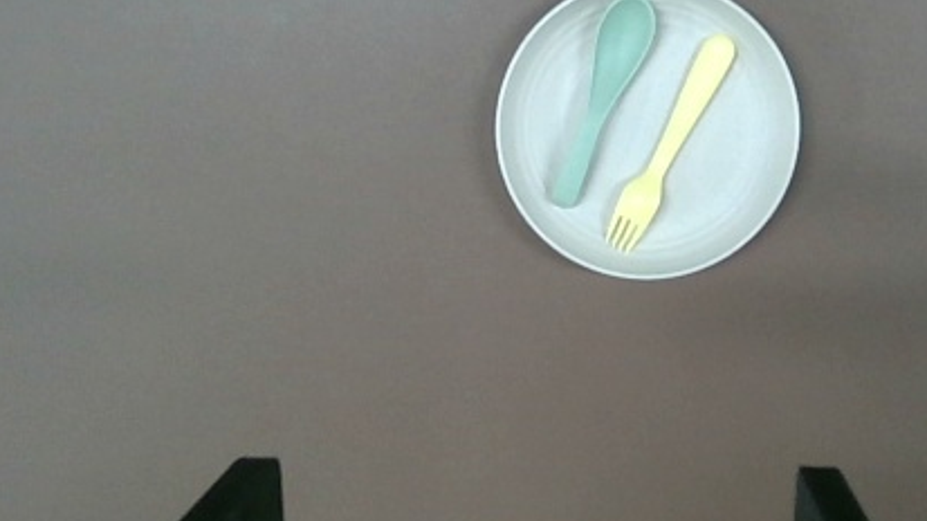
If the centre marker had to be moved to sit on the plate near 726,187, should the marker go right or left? right
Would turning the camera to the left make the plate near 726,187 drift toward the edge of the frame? yes
